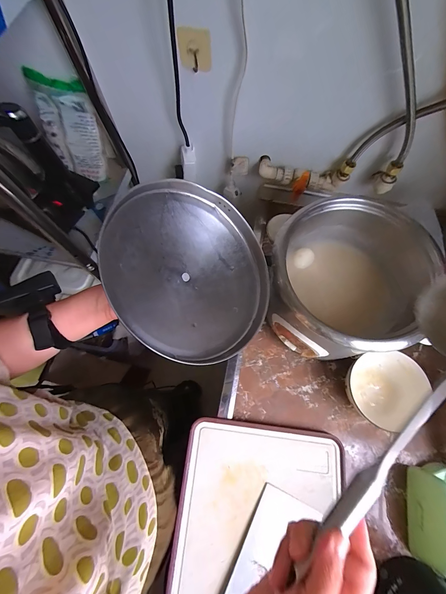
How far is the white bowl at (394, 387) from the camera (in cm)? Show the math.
Endpoints: (353, 362), (415, 411)
Actual span ≈ 16.3 cm
Span in the image = √((415 - 353)² + (411 - 362)²) = 79 px
Focal length ≈ 250 px
Distance = focal length · actual span / span in the image = 250 · 16.3 / 79 = 51.6 cm
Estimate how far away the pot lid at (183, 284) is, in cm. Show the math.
Endpoints: (185, 180), (185, 364)
Actual span ≈ 25.8 cm
Span in the image = 364 - 180 = 184 px
Distance = focal length · actual span / span in the image = 250 · 25.8 / 184 = 35.1 cm
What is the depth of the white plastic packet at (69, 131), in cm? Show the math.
Endpoints: (22, 66), (104, 180)
Actual span ≈ 32.8 cm
Span in the image = √((104 - 22)² + (180 - 66)²) = 140 px
Distance = focal length · actual span / span in the image = 250 · 32.8 / 140 = 58.6 cm
